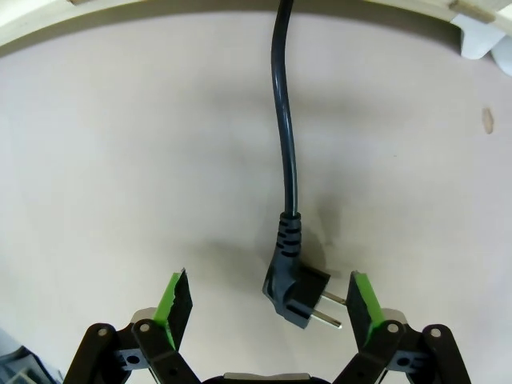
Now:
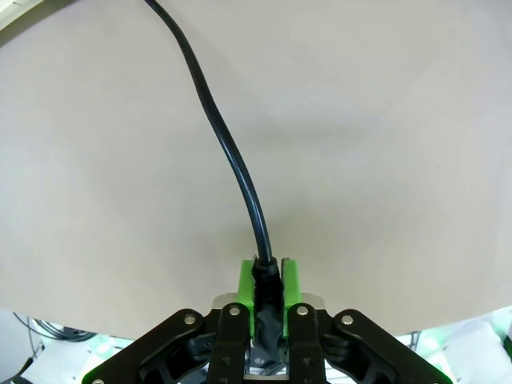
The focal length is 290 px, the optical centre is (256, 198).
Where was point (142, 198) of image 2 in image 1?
[335, 360]
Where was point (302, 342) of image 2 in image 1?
on the gripper
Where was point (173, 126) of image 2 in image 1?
[413, 300]
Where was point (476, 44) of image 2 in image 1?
out of view
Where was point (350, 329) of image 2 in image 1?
on the gripper
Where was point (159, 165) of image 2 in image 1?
hidden
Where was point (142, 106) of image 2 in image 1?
[383, 266]
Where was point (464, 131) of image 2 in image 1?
out of view
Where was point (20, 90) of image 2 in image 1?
[130, 134]
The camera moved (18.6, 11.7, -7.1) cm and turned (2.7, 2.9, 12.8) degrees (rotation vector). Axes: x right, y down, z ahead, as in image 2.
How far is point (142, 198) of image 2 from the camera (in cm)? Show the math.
Match in image 1: (335, 360)
Lens distortion: too large to triangulate
Estimated depth ≈ 26.1 cm
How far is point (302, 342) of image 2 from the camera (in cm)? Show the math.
Match in image 1: it moves with the camera, so can't triangulate
Estimated depth ≈ 8.3 cm
